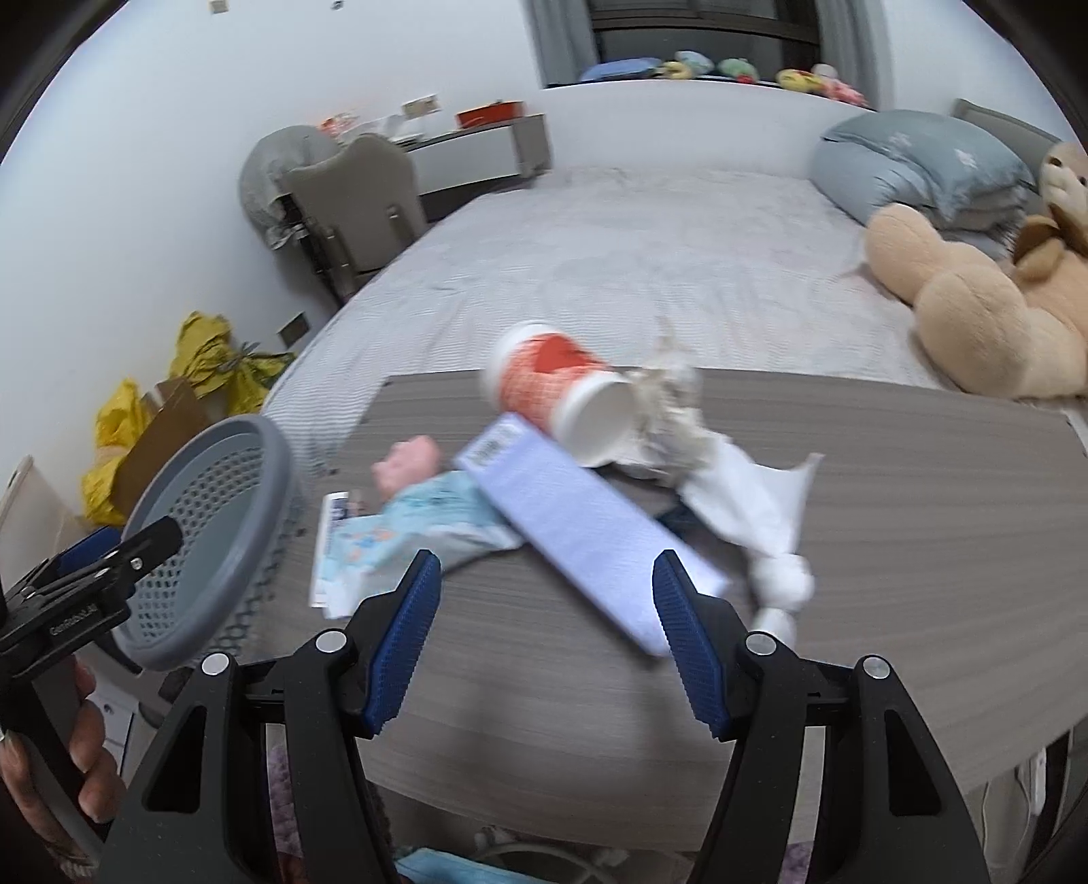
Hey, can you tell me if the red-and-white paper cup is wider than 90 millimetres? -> No.
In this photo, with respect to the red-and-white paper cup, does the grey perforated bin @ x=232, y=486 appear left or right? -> Left.
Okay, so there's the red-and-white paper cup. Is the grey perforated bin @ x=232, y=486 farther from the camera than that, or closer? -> Farther.
